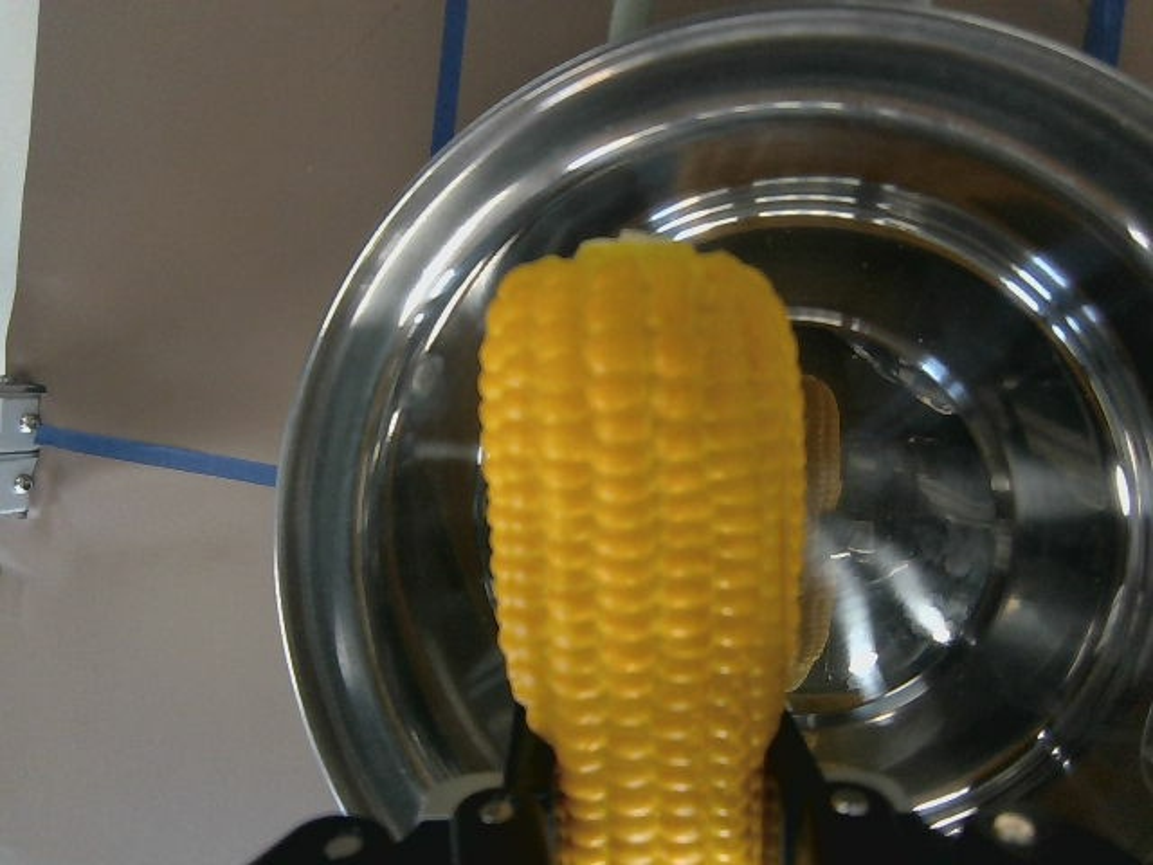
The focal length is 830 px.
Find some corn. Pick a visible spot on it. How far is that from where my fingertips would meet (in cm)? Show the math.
Where the fingertips would meet: at (645, 734), depth ≈ 16.0 cm
Corn: at (642, 413), depth ≈ 11.5 cm
Ahead = object depth − fingertip depth = 11.5 − 16.0 = -4.5 cm
Right of the fingertips ≈ -0.4 cm
Down from the fingertips ≈ -6.1 cm
Total distance = √(ahead² + right² + down²) = √((-4.5)² + (-0.4)² + (-6.1)²) = 7.6 cm
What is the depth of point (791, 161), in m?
0.209
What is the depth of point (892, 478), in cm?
26.3
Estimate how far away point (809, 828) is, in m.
0.108
